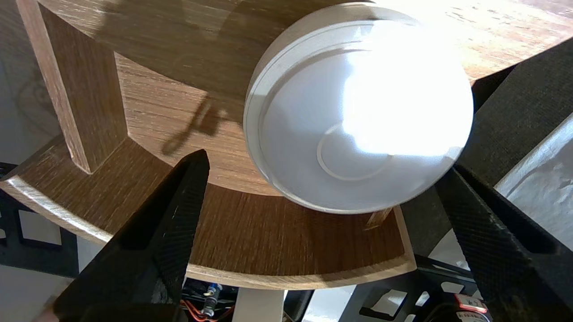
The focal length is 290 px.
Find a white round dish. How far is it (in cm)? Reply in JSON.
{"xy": [358, 111], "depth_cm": 9.1}
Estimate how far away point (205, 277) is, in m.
0.263
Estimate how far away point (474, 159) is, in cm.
59.4
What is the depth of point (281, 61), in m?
0.089
